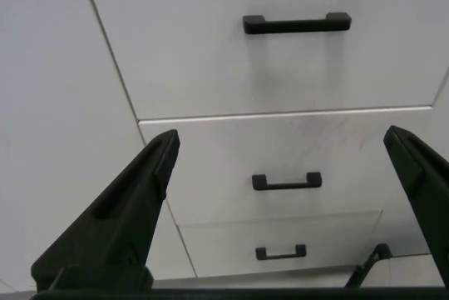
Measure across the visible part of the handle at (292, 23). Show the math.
Physical size ~ 9.9 cm
Edge pixels: (244, 25), (351, 21)
Size in the image = sqrt((351 - 244)**2 + (25 - 21)**2) = 107 px
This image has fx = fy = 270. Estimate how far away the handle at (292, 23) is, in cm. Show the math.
Depth = focal length * physical size / size in the image = 270 * 9.9 / 107 = 25.0 cm
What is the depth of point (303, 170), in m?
0.397
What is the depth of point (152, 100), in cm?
30.7
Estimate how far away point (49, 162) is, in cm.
35.5
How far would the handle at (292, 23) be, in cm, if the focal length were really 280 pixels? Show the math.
Depth = focal length * physical size / size in the image = 280 * 9.9 / 107 = 25.9 cm
